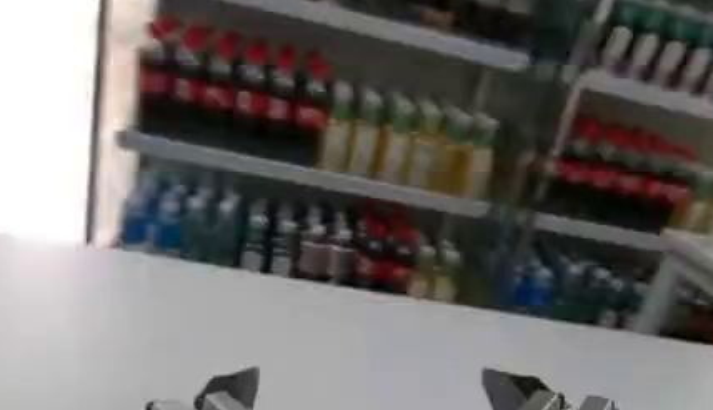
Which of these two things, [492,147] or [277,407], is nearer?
[277,407]

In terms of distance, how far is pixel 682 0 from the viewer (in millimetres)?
1635

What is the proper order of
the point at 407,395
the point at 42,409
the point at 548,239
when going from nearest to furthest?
the point at 42,409 → the point at 407,395 → the point at 548,239

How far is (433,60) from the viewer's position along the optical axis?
163.4cm

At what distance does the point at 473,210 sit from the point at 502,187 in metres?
0.09

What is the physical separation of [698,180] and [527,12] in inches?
25.67

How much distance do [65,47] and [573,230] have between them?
64.22 inches

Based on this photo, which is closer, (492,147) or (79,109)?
(492,147)

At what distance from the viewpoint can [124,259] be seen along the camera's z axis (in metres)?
0.53

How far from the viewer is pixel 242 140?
1.29 metres

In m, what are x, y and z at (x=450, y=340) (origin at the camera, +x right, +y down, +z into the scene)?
(0.091, 0.132, 0.526)

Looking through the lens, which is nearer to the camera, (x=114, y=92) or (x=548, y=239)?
(x=114, y=92)

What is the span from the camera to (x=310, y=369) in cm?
42.8

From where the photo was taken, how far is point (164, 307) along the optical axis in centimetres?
46.3

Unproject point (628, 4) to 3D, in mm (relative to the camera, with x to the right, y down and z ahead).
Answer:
(639, -469, 1341)

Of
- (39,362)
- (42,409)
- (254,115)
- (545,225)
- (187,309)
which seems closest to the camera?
(42,409)

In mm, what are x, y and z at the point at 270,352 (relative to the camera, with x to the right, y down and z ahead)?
(-70, 120, 438)

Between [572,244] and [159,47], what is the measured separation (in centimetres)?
125.0

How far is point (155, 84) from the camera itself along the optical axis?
4.021ft

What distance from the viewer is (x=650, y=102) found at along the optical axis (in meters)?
1.39

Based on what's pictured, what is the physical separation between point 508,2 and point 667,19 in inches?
15.63

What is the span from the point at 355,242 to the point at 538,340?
0.86m

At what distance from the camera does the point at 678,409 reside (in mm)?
502
